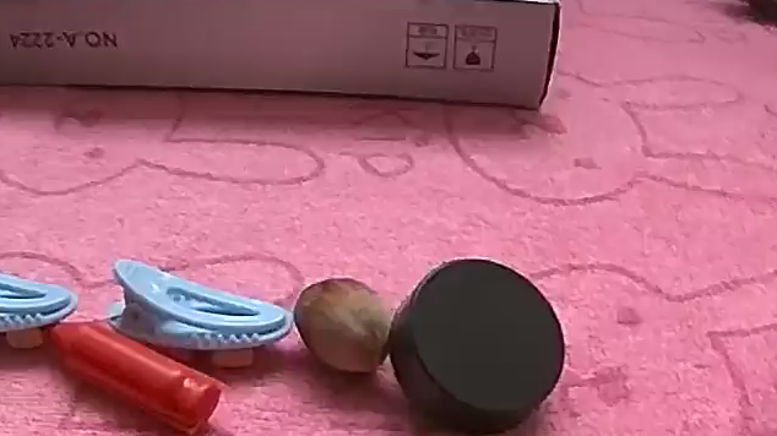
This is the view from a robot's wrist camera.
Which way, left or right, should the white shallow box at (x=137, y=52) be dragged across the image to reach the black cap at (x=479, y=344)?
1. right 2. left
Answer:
1.
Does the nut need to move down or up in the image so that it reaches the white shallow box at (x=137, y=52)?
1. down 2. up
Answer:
2.
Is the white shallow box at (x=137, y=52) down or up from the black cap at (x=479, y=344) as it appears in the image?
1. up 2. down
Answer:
1.
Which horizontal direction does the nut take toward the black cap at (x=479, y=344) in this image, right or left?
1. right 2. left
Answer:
1.
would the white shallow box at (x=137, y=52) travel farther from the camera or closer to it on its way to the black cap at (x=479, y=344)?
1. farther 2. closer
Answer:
2.
